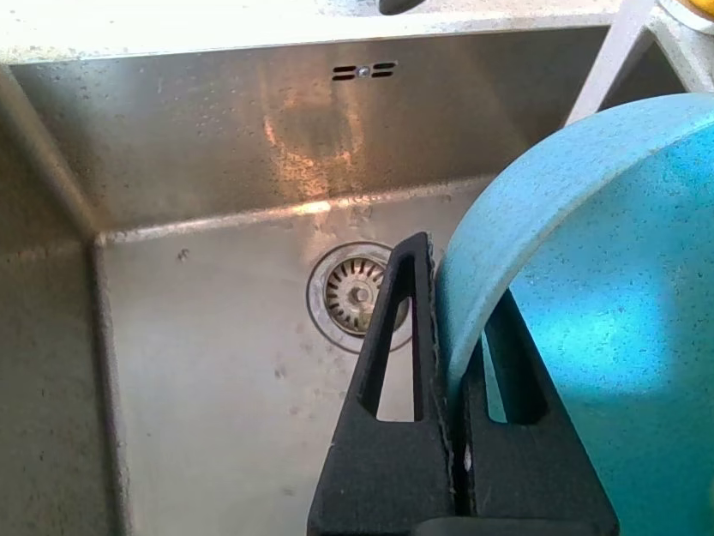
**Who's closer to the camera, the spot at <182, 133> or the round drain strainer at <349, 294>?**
The spot at <182, 133>

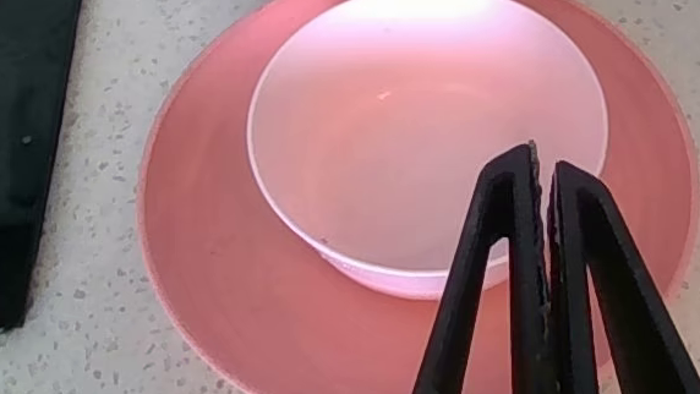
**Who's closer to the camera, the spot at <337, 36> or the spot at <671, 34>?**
The spot at <337, 36>

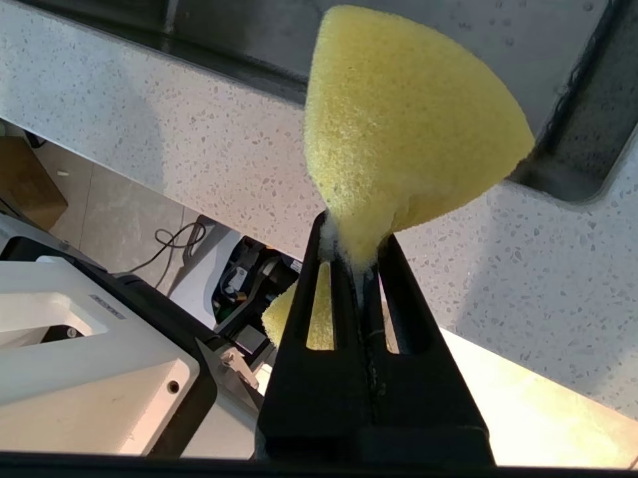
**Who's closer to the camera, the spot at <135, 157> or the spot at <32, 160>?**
The spot at <135, 157>

